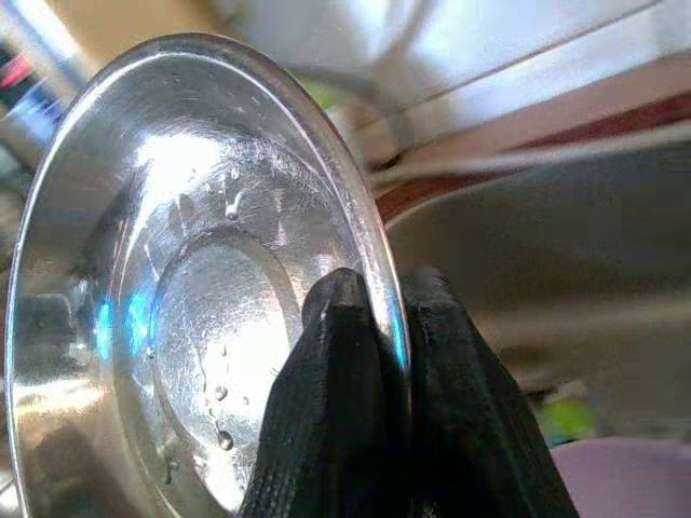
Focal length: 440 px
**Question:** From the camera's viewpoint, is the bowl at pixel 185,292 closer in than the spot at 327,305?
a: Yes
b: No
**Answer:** b

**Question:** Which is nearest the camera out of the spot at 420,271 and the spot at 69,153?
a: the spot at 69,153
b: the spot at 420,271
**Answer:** b

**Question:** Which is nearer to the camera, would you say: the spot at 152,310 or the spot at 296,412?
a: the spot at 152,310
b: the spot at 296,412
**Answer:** b

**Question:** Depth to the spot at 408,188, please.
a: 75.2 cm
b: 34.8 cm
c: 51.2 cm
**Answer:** b

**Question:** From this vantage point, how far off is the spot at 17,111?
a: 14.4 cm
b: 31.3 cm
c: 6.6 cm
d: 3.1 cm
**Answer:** b

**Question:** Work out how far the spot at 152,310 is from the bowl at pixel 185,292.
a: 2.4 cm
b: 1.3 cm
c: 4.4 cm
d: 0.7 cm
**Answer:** a

